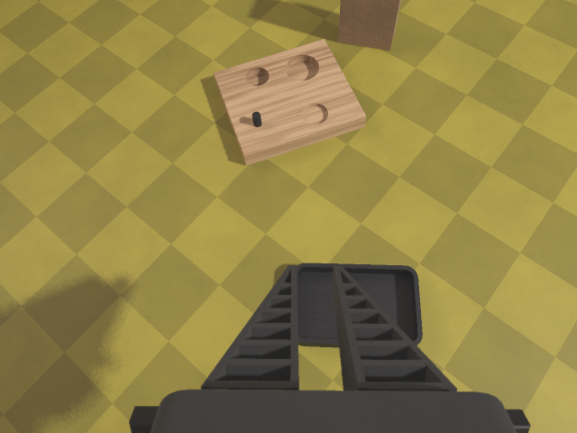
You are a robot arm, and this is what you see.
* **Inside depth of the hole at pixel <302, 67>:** 1.0 centimeters
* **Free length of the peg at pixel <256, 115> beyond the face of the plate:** 1.2 centimeters
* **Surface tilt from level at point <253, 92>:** 0°
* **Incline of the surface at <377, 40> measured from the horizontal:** 90°
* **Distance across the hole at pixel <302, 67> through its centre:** 3.0 centimeters
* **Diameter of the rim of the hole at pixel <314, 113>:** 2.2 centimeters
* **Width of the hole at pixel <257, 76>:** 2.2 centimeters
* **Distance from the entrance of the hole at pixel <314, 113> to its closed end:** 0.4 centimeters
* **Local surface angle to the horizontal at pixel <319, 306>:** 0°
